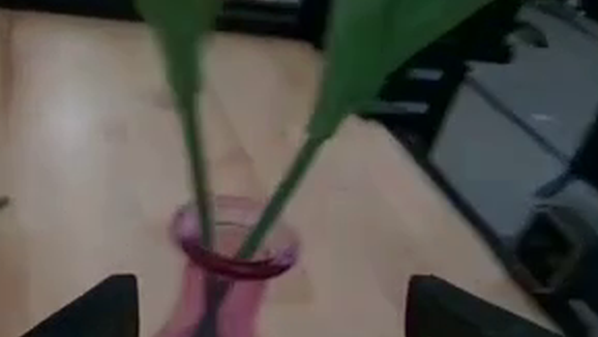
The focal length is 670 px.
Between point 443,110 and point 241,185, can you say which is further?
point 443,110

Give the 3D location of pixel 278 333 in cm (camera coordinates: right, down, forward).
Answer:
(-1.2, 9.1, 36.6)

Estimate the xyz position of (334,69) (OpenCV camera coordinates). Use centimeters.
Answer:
(0.8, -2.4, 16.7)

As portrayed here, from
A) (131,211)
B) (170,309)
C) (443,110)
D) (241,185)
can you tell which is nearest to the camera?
(170,309)

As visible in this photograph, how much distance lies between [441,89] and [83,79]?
0.47 m

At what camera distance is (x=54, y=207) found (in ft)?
1.33

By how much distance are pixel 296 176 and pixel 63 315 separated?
0.10 metres

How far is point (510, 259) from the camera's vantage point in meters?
0.47

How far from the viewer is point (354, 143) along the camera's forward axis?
60.0cm

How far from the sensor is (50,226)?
1.279 feet

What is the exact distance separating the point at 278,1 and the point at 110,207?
1.606ft

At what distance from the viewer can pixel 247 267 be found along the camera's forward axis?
17.4cm

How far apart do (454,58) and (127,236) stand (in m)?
0.57

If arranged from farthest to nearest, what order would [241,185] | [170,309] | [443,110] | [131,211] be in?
[443,110], [241,185], [131,211], [170,309]

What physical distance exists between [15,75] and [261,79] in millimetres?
238

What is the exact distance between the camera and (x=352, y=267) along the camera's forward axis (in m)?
0.44

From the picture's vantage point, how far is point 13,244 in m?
0.37

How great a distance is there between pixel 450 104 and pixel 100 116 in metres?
0.49

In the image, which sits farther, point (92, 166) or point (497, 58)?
point (497, 58)

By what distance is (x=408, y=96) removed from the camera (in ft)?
2.79

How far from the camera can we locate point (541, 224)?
1.456 feet

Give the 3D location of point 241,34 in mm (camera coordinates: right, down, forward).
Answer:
(-68, -153, 770)

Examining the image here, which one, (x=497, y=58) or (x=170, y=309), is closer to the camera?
(x=170, y=309)
